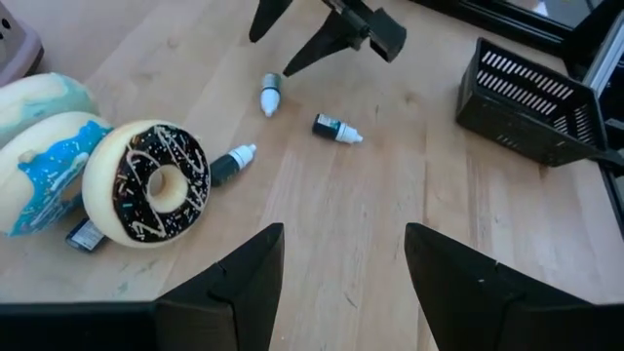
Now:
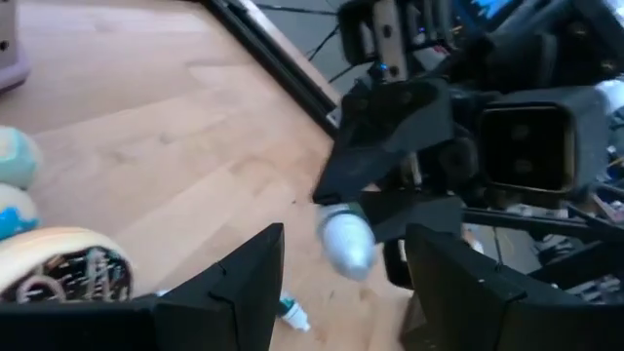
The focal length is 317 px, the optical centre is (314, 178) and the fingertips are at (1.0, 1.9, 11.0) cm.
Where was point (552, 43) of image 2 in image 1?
out of view
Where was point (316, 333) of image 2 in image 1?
[372, 141]
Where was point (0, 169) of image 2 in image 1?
[63, 103]
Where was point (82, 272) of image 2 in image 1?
[157, 143]
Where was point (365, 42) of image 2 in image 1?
out of view
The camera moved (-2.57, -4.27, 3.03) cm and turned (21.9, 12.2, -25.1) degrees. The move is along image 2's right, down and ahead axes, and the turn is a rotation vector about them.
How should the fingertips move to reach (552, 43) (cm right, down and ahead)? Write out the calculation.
In image 1: out of view, so can't triangulate
Depth: about 17.8 cm
Right of the camera: about 13.6 cm
Down from the camera: about -7.7 cm
Offset = (right, down, depth) - fingertips = (13.6, -7.7, 17.8) - (1.0, 1.9, 11.0) = (12.6, -9.6, 6.8) cm
Between the fingers? no
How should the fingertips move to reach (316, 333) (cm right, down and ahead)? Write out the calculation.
In image 1: (372, 141)
Lens distortion: small
Corrected for the turn = (372, 141) rotated by (-21.9, -12.2, 25.1) degrees = (290, 275)
Parallax in y = 275 - 333 = -58 px
Pixels from centre = 275 - 178 = 97 px
Depth = (focal length * move down - pixels from centre * move ahead) / parallax = (317 * (-4.27) - 97 * 3.03) / (-58) = (-1353.59 - 293.91) / (-58) = -1647.5 / (-58) = 28.4 cm
Right of the camera: about 0.2 cm
Down from the camera: about 14.0 cm
Offset = (right, down, depth) - fingertips = (0.2, 14.0, 28.4) - (1.0, 1.9, 11.0) = (-0.8, 12.1, 17.4) cm
Between the fingers? no
